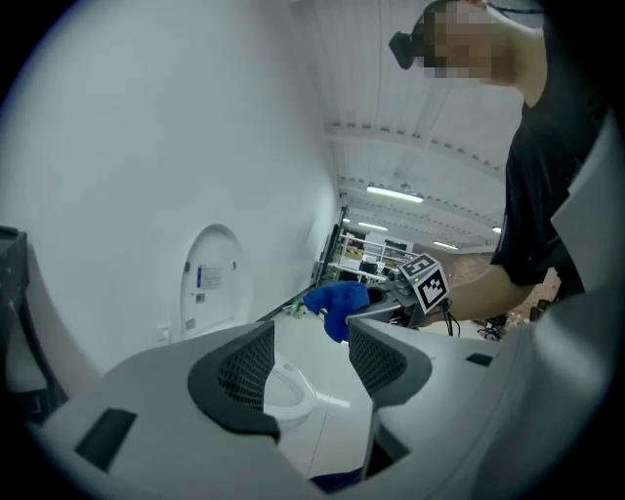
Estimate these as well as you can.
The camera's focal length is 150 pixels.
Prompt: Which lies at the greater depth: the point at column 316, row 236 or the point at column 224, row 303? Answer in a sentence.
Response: The farther one is the point at column 316, row 236.

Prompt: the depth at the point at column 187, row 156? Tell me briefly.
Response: Roughly 0.42 metres.

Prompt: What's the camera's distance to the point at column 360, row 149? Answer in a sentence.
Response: The point at column 360, row 149 sits about 2.41 metres away.

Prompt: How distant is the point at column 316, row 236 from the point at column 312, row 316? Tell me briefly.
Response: roughly 1.54 metres

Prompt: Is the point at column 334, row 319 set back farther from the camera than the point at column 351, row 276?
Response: No

